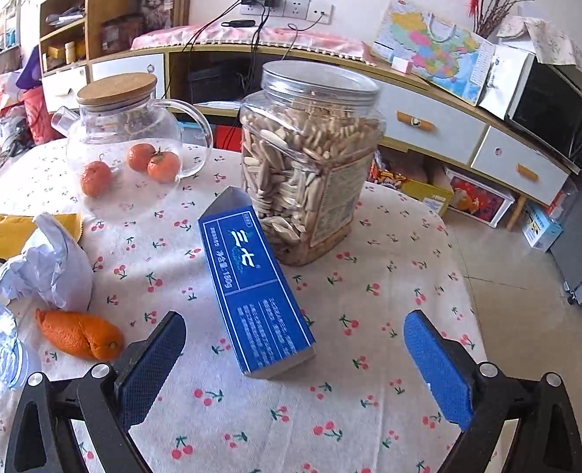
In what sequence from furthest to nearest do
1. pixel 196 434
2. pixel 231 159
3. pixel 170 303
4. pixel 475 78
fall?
pixel 475 78
pixel 231 159
pixel 170 303
pixel 196 434

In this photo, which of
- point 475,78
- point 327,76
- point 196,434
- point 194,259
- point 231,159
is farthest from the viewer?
point 475,78

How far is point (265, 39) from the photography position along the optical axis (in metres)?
0.626

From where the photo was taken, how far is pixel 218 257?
0.517 feet

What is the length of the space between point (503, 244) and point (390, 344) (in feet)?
3.232

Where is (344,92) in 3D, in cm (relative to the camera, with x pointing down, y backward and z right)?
(-8.7, -14.6, 3.2)

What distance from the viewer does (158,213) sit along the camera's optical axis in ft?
0.830

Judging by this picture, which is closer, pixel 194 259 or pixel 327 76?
pixel 327 76

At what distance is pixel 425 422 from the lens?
0.466ft

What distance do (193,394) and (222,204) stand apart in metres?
0.132

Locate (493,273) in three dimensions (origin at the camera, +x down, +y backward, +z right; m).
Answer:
(0.121, -0.703, 0.670)

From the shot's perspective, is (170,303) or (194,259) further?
(194,259)

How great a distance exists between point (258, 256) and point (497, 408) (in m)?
0.142

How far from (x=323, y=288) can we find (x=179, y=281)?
11.7 centimetres

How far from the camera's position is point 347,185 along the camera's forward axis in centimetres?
19.6

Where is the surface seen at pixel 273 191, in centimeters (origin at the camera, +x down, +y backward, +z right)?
(-3.5, -21.0, -1.4)

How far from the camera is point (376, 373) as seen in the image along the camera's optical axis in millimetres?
169

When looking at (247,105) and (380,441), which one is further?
(247,105)

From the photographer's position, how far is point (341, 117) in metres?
0.157

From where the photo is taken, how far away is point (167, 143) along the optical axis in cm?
24.0

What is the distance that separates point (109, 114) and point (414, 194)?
80.5 cm

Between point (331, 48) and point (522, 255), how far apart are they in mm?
1037

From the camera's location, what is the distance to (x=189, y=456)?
113 millimetres
